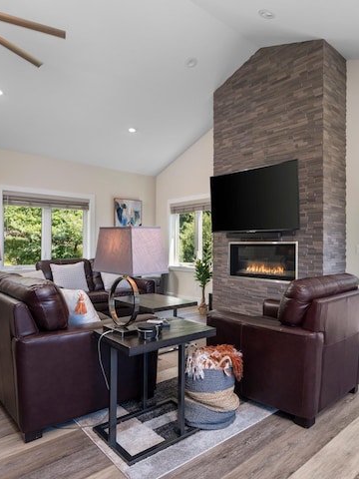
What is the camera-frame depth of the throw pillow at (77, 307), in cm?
238.1
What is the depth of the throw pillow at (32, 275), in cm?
446.9
